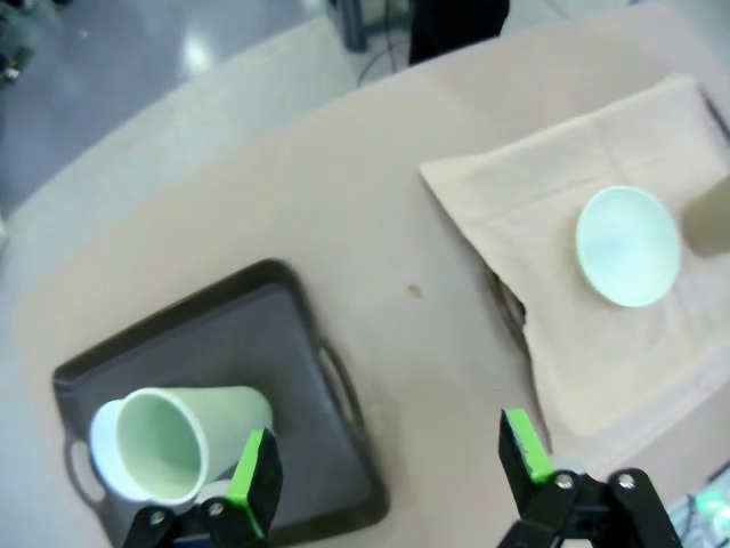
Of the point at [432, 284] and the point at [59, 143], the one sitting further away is the point at [59, 143].
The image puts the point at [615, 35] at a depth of 16 in.
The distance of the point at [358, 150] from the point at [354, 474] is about 13 in.
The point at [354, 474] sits 15 in from the camera.
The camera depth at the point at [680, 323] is 14 in.
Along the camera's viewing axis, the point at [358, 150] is 17 in out.
